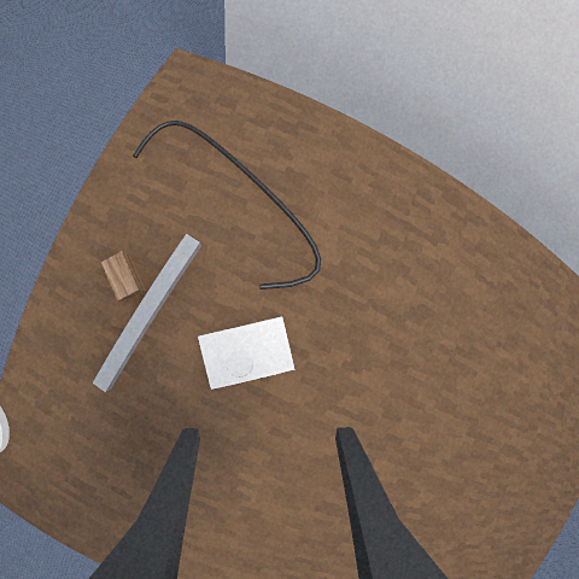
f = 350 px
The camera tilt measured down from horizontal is 80 deg.
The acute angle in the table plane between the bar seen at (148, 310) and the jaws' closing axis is 57 deg.
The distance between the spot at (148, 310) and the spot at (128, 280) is 3.9cm.
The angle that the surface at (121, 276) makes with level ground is 0 deg.
